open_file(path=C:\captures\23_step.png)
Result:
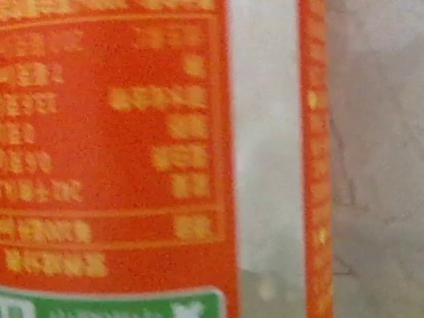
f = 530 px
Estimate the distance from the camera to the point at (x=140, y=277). The camera is separated from the point at (x=140, y=277) by 6.0 centimetres.
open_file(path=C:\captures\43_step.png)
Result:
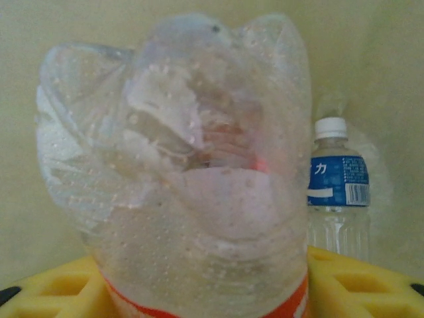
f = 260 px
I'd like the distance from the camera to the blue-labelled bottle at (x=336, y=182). The picture puts the blue-labelled bottle at (x=336, y=182) at a depth of 23.4 centimetres.
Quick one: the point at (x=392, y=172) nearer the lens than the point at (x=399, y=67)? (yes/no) no
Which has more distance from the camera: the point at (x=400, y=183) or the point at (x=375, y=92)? In terms of distance to the camera, between the point at (x=375, y=92) and the point at (x=400, y=183) the larger belongs to the point at (x=400, y=183).
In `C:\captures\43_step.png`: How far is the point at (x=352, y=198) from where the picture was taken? The estimated depth of the point at (x=352, y=198) from the camera is 22.9 centimetres.
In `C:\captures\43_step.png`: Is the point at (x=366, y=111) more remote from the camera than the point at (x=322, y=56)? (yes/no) yes
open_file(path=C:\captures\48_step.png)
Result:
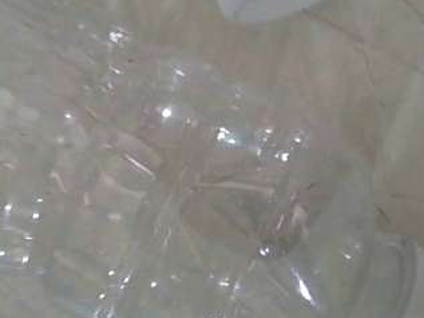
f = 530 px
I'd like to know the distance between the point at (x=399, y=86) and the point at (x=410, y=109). The distance from the point at (x=399, y=86) to the point at (x=410, y=109) is 0.6 centimetres.
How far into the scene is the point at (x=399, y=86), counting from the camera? The depth of the point at (x=399, y=86) is 13.9 centimetres.
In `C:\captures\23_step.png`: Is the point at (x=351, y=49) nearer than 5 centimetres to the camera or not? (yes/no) no
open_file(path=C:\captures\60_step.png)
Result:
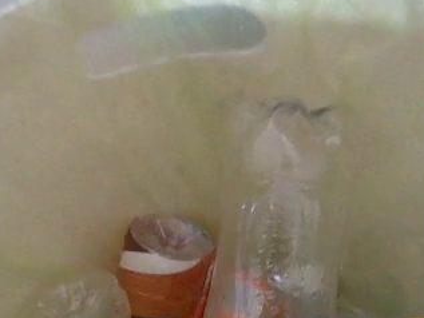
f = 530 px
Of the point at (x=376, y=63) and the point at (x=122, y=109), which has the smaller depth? Between the point at (x=376, y=63) and the point at (x=122, y=109), the one that comes first in depth is the point at (x=376, y=63).
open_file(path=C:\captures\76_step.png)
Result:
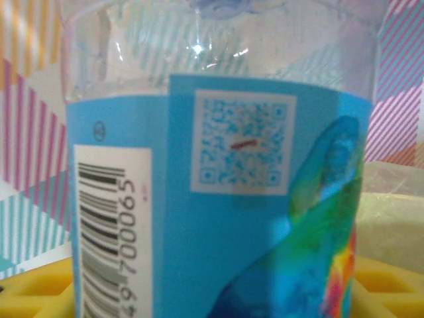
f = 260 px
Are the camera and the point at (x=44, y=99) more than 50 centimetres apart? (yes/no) no
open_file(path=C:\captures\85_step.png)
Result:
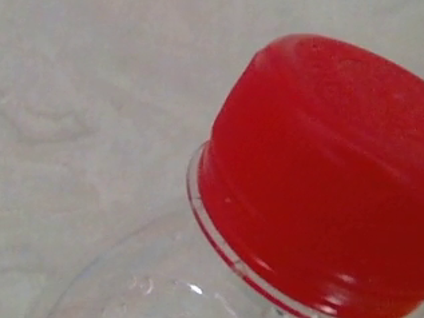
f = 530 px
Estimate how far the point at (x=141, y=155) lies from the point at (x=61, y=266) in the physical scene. The actual distance between the point at (x=61, y=266) and the point at (x=141, y=155) is close to 9.9 centimetres.
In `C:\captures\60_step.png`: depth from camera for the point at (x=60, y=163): The camera sees the point at (x=60, y=163) at a depth of 27.7 centimetres.
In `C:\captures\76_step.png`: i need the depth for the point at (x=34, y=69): Along the camera's viewing axis, the point at (x=34, y=69) is 20.4 centimetres out.
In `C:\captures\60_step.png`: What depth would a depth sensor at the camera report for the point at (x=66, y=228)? The camera sees the point at (x=66, y=228) at a depth of 30.4 centimetres.
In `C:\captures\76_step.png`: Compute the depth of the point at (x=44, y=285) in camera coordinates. The point at (x=44, y=285) lies at roughly 6.9 centimetres from the camera.
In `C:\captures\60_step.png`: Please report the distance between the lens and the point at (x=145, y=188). Measured from the camera, the point at (x=145, y=188) is 32.9 centimetres away.
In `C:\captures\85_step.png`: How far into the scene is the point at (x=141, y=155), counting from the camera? Seen from the camera, the point at (x=141, y=155) lies at a depth of 39.3 centimetres.
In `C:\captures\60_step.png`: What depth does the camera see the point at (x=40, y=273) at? The picture puts the point at (x=40, y=273) at a depth of 29.9 centimetres.
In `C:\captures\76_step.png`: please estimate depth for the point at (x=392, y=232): The point at (x=392, y=232) appears at a camera distance of 16.7 centimetres.
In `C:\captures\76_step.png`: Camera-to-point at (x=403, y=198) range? Seen from the camera, the point at (x=403, y=198) lies at a depth of 14.9 centimetres.
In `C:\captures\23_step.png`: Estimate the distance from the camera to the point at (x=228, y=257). The point at (x=228, y=257) lies at roughly 6.4 centimetres from the camera.
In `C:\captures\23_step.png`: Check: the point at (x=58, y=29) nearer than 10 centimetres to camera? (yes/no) yes
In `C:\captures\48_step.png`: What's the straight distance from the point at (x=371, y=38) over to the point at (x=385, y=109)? The real-world distance between the point at (x=371, y=38) and the point at (x=385, y=109) is approximately 1.9 centimetres.
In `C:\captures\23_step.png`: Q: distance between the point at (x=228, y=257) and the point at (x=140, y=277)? The point at (x=140, y=277) lies at a distance from the point at (x=228, y=257) of about 1.1 centimetres.
